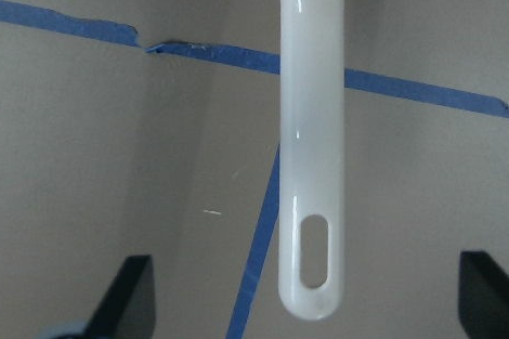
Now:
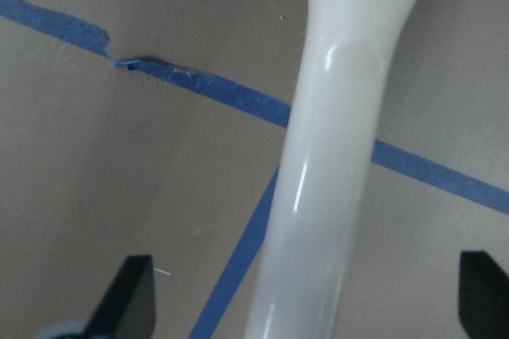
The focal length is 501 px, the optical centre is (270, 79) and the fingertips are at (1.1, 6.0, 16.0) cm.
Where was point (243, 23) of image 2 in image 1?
out of view
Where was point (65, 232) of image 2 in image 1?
[132, 193]
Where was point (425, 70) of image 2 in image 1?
[388, 8]
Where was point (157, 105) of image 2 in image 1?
[184, 77]
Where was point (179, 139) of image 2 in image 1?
[206, 101]
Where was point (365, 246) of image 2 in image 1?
[373, 162]
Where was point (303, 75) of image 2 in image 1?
[286, 25]
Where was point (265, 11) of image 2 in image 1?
out of view
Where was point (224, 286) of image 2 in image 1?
[266, 216]
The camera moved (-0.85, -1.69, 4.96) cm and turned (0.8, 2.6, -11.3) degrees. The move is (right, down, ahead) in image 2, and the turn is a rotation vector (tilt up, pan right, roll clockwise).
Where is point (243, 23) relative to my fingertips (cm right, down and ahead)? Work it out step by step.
Same point in image 1: out of view, so can't triangulate
Depth ~ 18.4 cm
Right of the camera = (x - centre x) * depth / focal length = (243 - 270) * 18.4 / 501 = -1.0 cm
Down from the camera = (y - centre y) * depth / focal length = (23 - 79) * 18.4 / 501 = -2.1 cm
From the fingertips = (right, down, depth) - fingertips = (-1.0, -2.1, 18.4) - (1.1, 6.0, 16.0) = (-2.1, -8.1, 2.4) cm
Is that point where the fingertips would close? no
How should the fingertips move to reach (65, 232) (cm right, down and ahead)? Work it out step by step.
Same point in image 1: (132, 193)
Lens distortion: small
Without the rotation = (132, 193) rotated by (-0.8, -2.6, 11.3) degrees = (86, 170)
Disparity in y = 170 - 232 = -62 px
Pixels from centre = 170 - 79 = 91 px
Depth = (focal length * move down - pixels from centre * move ahead) / disparity = (501 * (-1.69) - 91 * 4.96) / (-62) = (-846.69 - 451.36) / (-62) = -1298.05 / (-62) = 20.9 cm
Right of the camera = (x - centre x) * depth / focal length = (65 - 270) * 20.9 / 501 = -8.6 cm
Down from the camera = (y - centre y) * depth / focal length = (232 - 79) * 20.9 / 501 = 6.4 cm
From the fingertips = (right, down, depth) - fingertips = (-8.6, 6.4, 20.9) - (1.1, 6.0, 16.0) = (-9.7, 0.4, 4.9) cm
Is that point where the fingertips would close? no
